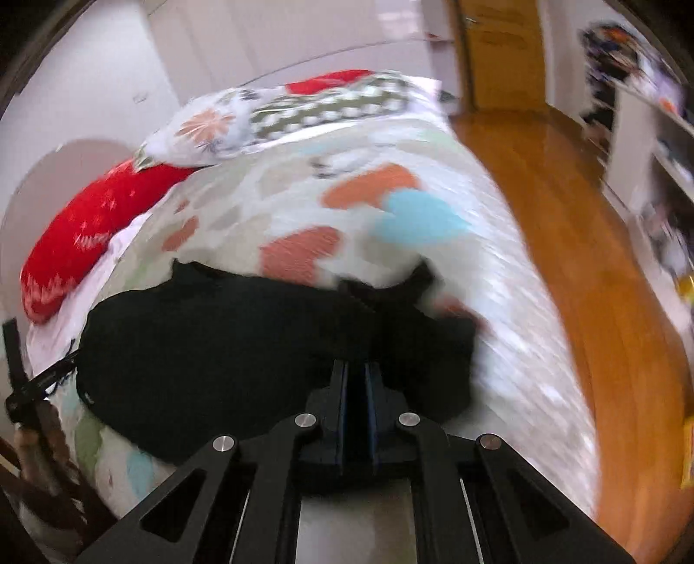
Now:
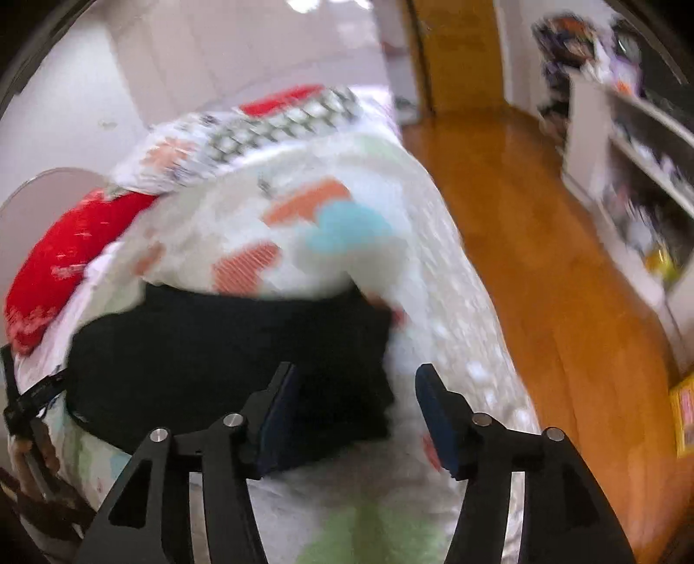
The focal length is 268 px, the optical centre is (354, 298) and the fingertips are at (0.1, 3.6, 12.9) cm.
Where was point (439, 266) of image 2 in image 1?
[513, 271]
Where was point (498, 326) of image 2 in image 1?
[566, 343]
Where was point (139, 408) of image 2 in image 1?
[165, 396]
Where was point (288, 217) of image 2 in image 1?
[348, 202]
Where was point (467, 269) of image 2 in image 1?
[536, 277]
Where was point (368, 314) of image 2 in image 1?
[450, 319]
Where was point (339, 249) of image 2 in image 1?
[410, 241]
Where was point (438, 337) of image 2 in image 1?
[518, 352]
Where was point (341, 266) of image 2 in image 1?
[413, 260]
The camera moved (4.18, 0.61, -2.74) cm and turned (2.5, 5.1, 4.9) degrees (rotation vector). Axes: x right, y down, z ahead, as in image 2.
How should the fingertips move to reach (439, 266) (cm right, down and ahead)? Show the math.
In image 1: (513, 271)
Lens distortion: too large to triangulate
Depth ≈ 26.0 cm
Right of the camera ≈ 8.6 cm
Down from the camera ≈ -3.3 cm
From the fingertips = (right, down, depth) − fingertips = (8.6, -3.3, 26.0) − (0.1, 3.6, 12.9) = (8.5, -6.9, 13.1) cm
If I closed now, would that point be between the fingertips? no
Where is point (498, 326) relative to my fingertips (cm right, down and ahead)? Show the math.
In image 1: (566, 343)
Lens distortion: too large to triangulate
Depth ≈ 23.1 cm
Right of the camera ≈ 13.9 cm
Down from the camera ≈ 2.7 cm
From the fingertips = (right, down, depth) − fingertips = (13.9, 2.7, 23.1) − (0.1, 3.6, 12.9) = (13.8, -0.9, 10.2) cm
If I closed now, would that point be between the fingertips? no
